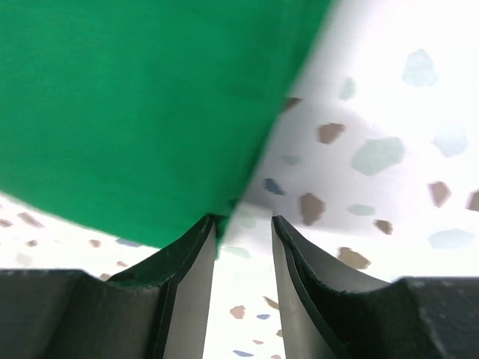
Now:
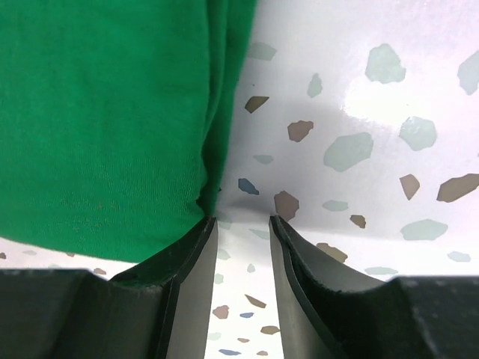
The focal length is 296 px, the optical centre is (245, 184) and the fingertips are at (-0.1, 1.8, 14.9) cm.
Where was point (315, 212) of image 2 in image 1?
[339, 215]
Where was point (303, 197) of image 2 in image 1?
[328, 199]
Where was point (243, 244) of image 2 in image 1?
[265, 244]
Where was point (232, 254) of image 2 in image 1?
[253, 254]
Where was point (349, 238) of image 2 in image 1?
[373, 243]
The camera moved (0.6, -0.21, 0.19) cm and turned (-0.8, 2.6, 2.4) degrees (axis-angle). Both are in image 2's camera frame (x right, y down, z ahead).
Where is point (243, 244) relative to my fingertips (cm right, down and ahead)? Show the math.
In image 1: (265, 244)
Lens distortion: small
With the camera's turn undone = (265, 244) rotated by (0.8, -2.6, -2.4) degrees = (254, 239)
Shift in x = 254 - 243 = 11 px
Pixels from centre = 254 - 245 = 9 px
Depth = (focal length * move right - pixels from centre * move ahead) / shift = (296 * 0.6 - 9 * 0.19) / 11 = (177.6 - 1.71) / 11 = 175.89 / 11 = 16.0 cm
Right of the camera = (x - centre x) * depth / focal length = (243 - 245) * 16.0 / 296 = -0.1 cm
Down from the camera = (y - centre y) * depth / focal length = (244 - 184) * 16.0 / 296 = 3.2 cm
From the fingertips = (right, down, depth) - fingertips = (-0.1, 3.2, 16.0) - (-0.1, 1.8, 14.9) = (0.0, 1.4, 1.1) cm
Between the fingers? maybe
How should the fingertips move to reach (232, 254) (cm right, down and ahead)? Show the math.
In image 1: (253, 254)
Lens distortion: small
With the camera's turn undone = (253, 254) rotated by (0.8, -2.6, -2.4) degrees = (242, 250)
Shift in x = 242 - 232 = 10 px
Pixels from centre = 242 - 245 = -3 px
Depth = (focal length * move right - pixels from centre * move ahead) / shift = (296 * 0.6 - (-3) * 0.19) / 10 = (177.6 - (-0.57)) / 10 = 178.17 / 10 = 17.8 cm
Right of the camera = (x - centre x) * depth / focal length = (232 - 245) * 17.8 / 296 = -0.8 cm
Down from the camera = (y - centre y) * depth / focal length = (254 - 184) * 17.8 / 296 = 4.2 cm
From the fingertips = (right, down, depth) - fingertips = (-0.8, 4.2, 17.8) - (-0.1, 1.8, 14.9) = (-0.7, 2.4, 2.9) cm
Between the fingers? no
